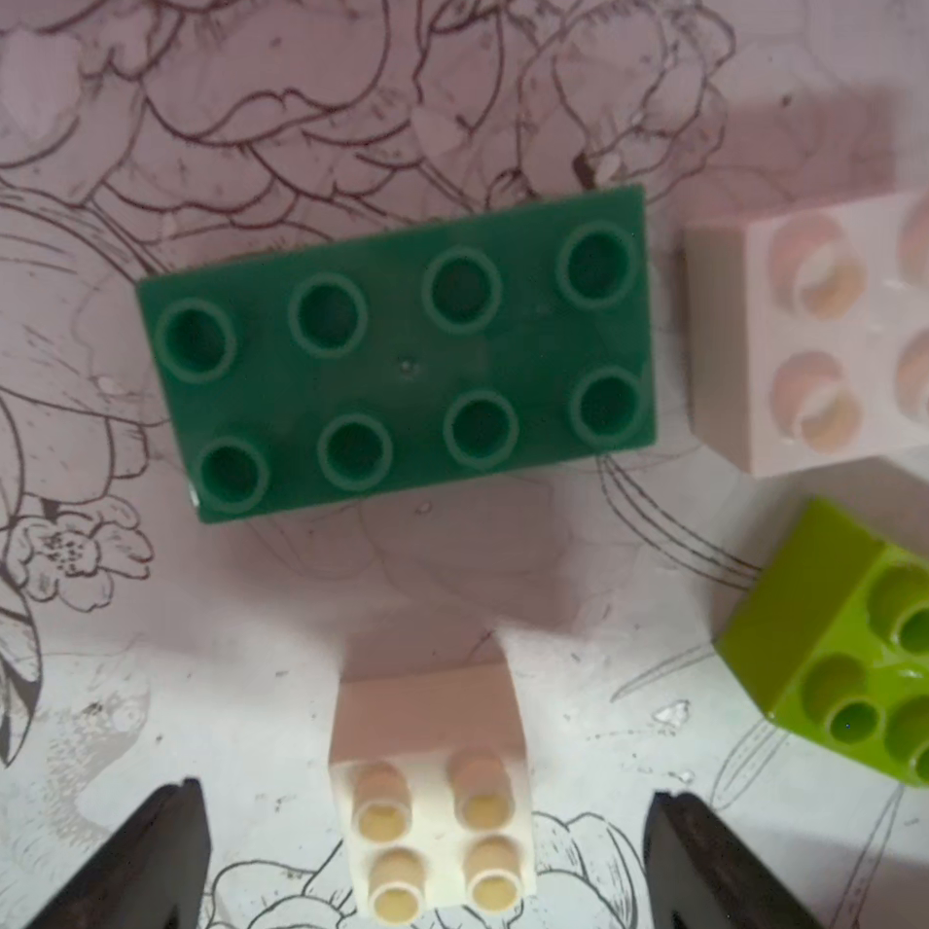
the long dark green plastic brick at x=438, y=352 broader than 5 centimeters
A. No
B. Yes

A

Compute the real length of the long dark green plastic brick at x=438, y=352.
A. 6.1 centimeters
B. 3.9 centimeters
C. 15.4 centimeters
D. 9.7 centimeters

A

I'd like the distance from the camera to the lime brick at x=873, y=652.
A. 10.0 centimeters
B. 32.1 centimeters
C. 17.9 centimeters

A

